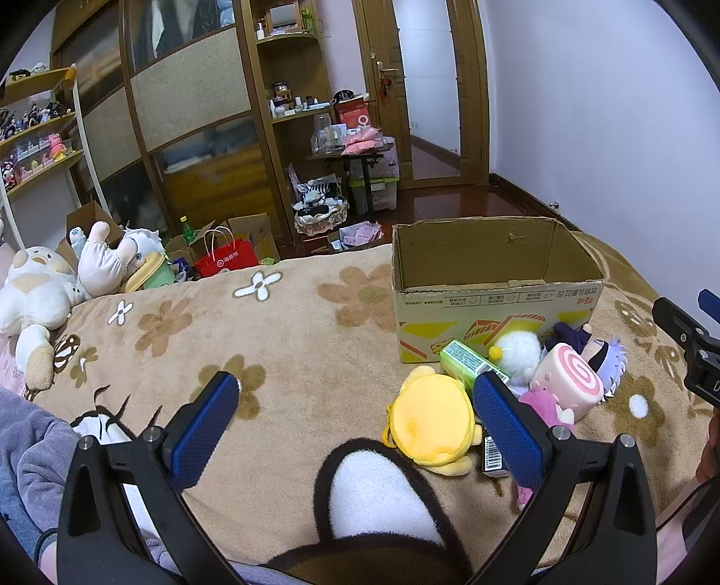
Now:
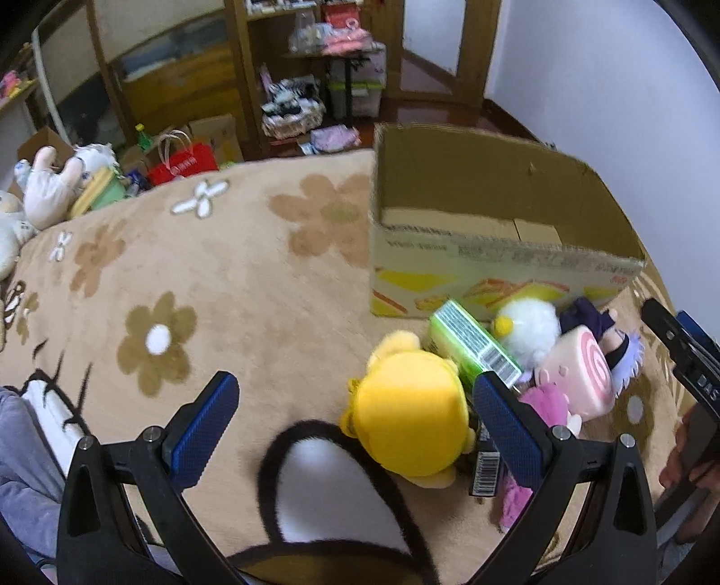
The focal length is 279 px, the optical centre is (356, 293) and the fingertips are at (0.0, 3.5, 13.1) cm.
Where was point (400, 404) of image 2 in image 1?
[422, 412]
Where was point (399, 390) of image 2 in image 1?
[421, 403]
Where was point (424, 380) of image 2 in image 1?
[438, 392]
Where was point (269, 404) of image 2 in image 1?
[325, 429]
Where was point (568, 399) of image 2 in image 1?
[557, 397]
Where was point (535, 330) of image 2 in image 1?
[520, 352]
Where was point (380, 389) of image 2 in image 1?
[407, 404]
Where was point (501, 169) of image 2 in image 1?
[487, 243]
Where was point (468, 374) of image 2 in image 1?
[470, 386]
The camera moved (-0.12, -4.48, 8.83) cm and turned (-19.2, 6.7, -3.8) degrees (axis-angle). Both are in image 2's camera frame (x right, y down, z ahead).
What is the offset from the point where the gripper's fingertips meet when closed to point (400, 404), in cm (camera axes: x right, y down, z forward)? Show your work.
Match in image 1: (422, 412)
Lens distortion: small
Without the rotation = (422, 412) rotated by (19.2, -6.7, 3.8) degrees = (380, 313)
Shift in y = 313 - 404 = -91 px
Pixels from centre = 313 - 293 = 20 px
Depth = (focal length · move down - pixels from centre · move ahead) / shift = (279 · (-4.48) - 20 · 8.83) / (-91) = (-1249.92 - 176.6) / (-91) = -1426.52 / (-91) = 15.7 cm
Right of the camera ≈ 2.7 cm
Down from the camera ≈ 6.6 cm
Offset = (right, down, depth) - fingertips = (2.7, 6.6, 15.7) - (0.0, 3.5, 13.1) = (2.7, 3.1, 2.6) cm
Would the fingertips close on that exact spot? no
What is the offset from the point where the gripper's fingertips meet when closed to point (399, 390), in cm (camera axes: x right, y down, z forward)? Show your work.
Match in image 1: (421, 403)
Lens distortion: small
Without the rotation = (421, 403) rotated by (19.2, -6.7, 3.8) degrees = (380, 306)
Shift in y = 306 - 390 = -84 px
Pixels from centre = 306 - 293 = 13 px
Depth = (focal length · move down - pixels from centre · move ahead) / shift = (279 · (-4.48) - 13 · 8.83) / (-84) = (-1249.92 - 114.79) / (-84) = -1364.71 / (-84) = 16.2 cm
Right of the camera ≈ 2.6 cm
Down from the camera ≈ 5.9 cm
Offset = (right, down, depth) - fingertips = (2.6, 5.9, 16.2) - (0.0, 3.5, 13.1) = (2.6, 2.4, 3.1) cm
Would the fingertips close on that exact spot? no
